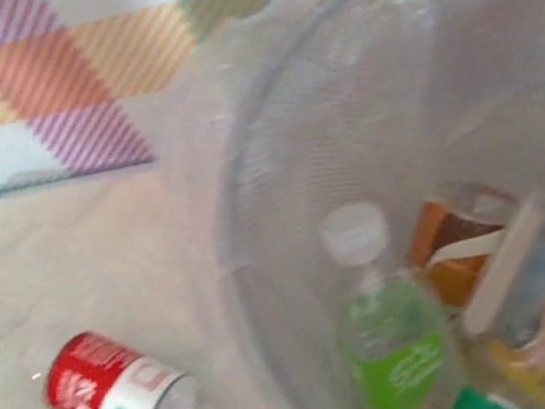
In terms of distance from the camera, does the spot at (439, 238) exceed the spot at (40, 100)? Answer yes or no.
Answer: No.
closest to cam between the spot at (423, 79) and the spot at (25, 105)?
Answer: The spot at (423, 79).
Depth estimate for the spot at (190, 367), please.
Answer: 19.9 inches.
Quick one: depth of the spot at (467, 347)?
Answer: 13.8 inches.
Tell me the distance from the viewpoint to the spot at (112, 288).
Answer: 21.8 inches.
